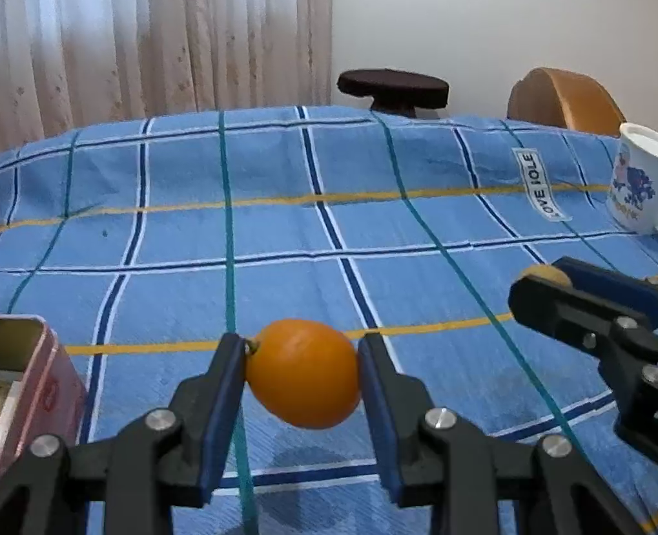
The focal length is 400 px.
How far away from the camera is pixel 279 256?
0.276 metres

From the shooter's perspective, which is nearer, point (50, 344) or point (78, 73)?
point (50, 344)

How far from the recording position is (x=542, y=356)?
204 millimetres

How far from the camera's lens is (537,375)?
0.635 ft

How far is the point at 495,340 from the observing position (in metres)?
0.216

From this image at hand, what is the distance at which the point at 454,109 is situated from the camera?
7.531 ft

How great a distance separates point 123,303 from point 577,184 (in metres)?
0.458

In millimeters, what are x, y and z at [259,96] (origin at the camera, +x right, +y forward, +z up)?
(-323, 1741, 814)

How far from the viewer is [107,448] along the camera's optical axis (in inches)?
2.79

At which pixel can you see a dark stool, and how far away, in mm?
(394, 88), 1803 mm

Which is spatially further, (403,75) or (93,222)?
(403,75)

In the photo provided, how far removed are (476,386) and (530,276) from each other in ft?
0.272

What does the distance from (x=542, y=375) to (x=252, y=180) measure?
27.5 cm

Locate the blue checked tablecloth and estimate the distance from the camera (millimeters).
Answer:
(281, 223), 310 millimeters

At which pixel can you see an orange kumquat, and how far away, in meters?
(303, 375), 0.111 meters

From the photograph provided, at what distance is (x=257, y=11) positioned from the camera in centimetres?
152.9

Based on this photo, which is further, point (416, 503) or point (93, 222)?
point (93, 222)

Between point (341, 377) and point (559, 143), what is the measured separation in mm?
420

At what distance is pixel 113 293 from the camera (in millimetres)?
231

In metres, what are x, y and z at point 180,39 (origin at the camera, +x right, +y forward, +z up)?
(-0.495, 1.107, 0.772)
